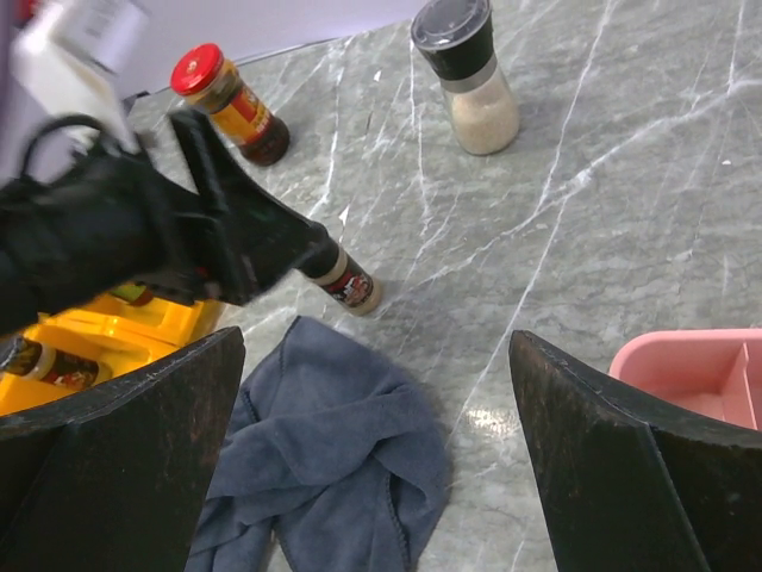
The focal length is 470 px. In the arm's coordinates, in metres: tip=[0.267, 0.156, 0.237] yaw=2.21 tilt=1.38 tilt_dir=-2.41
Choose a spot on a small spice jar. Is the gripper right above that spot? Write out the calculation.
Small spice jar: at (205, 76)
Going straight down, the gripper lands at: (524, 444)
Offset right in the picture ≈ -0.242 m
Offset up in the picture ≈ 0.349 m
Picture right, in the arm's axes = (cos(yaw), sin(yaw)) = (cos(2.21), sin(2.21)) = (-0.597, 0.803)
Picture up, in the arm's axes = (-sin(yaw), cos(yaw)) = (-0.803, -0.597)
Move = offset right · picture right + offset up · picture up = -0.242 · (-0.597, 0.803) + 0.349 · (-0.803, -0.597) = (-0.136, -0.403) m
Target = tip + move = (0.267, 0.156) + (-0.136, -0.403) = (0.131, -0.247) m
Length of the move = √((-0.136)² + (-0.403)²) = 0.425 m
Lined up (within 0.02 m)? 0.425 ≥ 0.02, so no
